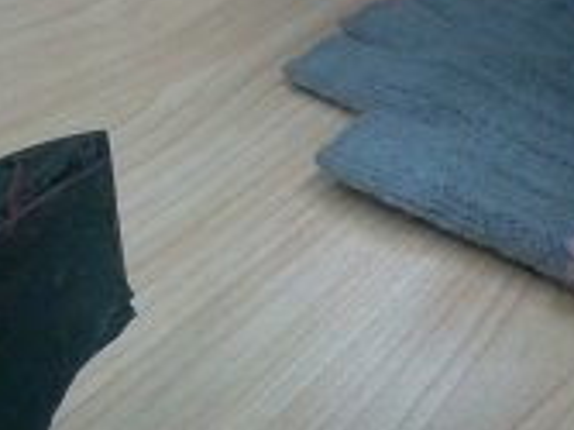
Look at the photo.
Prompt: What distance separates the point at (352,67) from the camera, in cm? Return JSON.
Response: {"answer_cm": 20.9}

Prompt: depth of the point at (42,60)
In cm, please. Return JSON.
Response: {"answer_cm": 24.3}

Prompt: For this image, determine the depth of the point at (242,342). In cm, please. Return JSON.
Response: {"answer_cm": 15.7}

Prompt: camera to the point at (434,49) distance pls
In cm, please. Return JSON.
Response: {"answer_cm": 20.7}

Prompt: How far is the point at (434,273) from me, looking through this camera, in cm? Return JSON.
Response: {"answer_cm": 16.2}

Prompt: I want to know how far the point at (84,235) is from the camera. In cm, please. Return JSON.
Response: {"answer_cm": 8.7}

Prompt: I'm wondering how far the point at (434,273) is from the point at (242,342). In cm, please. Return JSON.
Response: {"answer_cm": 4.3}

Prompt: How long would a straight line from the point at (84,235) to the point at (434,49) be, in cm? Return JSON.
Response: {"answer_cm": 14.5}

